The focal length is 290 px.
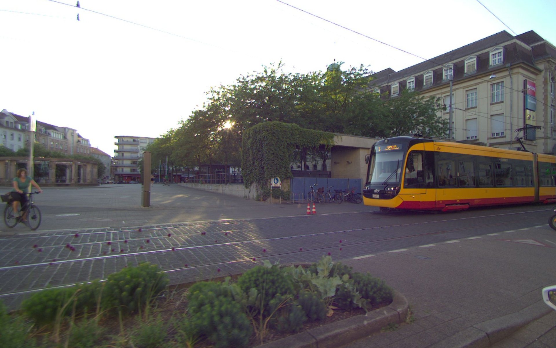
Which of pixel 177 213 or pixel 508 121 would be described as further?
pixel 508 121

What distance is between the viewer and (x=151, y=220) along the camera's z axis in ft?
34.5

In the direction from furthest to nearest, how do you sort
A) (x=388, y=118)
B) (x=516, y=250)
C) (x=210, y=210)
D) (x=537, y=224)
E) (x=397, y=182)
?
(x=388, y=118), (x=210, y=210), (x=397, y=182), (x=537, y=224), (x=516, y=250)

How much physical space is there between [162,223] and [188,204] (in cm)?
622

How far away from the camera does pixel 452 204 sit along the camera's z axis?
13.4 meters

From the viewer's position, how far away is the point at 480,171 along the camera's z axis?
59.6 feet

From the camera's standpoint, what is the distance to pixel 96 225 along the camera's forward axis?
30.8ft

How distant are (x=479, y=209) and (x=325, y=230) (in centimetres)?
1076

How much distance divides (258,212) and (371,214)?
16.4 feet

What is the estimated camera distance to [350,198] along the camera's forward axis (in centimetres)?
1965

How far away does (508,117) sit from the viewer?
39.6m

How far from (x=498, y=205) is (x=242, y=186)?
661 inches

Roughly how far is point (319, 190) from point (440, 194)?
699 centimetres

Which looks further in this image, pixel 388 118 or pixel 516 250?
pixel 388 118

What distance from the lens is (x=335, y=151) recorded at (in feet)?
81.8

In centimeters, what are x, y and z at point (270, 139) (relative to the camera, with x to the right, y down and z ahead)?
(-61, -222, 1802)

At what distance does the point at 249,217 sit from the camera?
11.2 meters

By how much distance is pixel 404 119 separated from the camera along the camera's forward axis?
32.2 meters

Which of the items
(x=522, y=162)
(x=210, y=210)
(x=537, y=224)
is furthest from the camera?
(x=522, y=162)

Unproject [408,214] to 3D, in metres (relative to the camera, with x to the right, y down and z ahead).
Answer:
(5.59, 1.61, 12.39)

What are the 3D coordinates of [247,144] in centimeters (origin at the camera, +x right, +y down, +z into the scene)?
(-234, -217, 2036)

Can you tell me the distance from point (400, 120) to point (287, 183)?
66.1 ft
